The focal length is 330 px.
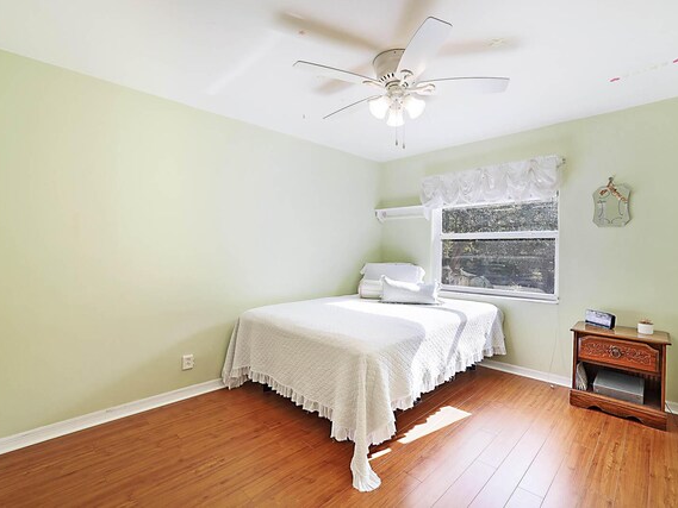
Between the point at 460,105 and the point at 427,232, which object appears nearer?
the point at 460,105

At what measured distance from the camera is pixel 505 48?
1839 millimetres

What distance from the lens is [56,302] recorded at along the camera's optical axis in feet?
7.20

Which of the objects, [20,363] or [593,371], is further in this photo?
[593,371]

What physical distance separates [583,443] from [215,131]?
138 inches

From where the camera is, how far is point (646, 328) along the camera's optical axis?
2.33 metres

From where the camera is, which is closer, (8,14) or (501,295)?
(8,14)

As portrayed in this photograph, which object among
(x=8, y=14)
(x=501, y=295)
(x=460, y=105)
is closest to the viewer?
(x=8, y=14)

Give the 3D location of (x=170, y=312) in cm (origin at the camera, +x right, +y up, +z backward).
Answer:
(-131, -46, -265)

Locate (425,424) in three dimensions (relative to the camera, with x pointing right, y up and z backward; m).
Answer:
(0.61, -1.19, -2.29)

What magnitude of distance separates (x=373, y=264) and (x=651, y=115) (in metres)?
2.71

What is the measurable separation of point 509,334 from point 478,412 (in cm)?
107

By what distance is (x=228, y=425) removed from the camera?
2.29 metres

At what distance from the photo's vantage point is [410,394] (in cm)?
208

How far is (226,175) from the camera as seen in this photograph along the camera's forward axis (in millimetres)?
2936

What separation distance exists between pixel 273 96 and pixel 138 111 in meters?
0.98

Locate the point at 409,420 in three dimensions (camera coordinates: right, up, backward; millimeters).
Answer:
(504, -1184, -2342)

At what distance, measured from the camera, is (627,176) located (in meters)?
2.58

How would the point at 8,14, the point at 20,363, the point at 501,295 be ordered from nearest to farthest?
the point at 8,14
the point at 20,363
the point at 501,295

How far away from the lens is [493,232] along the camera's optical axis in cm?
344

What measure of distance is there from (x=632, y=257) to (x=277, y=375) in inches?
115

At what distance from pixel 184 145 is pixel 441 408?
2.89 meters

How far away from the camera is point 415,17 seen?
161cm
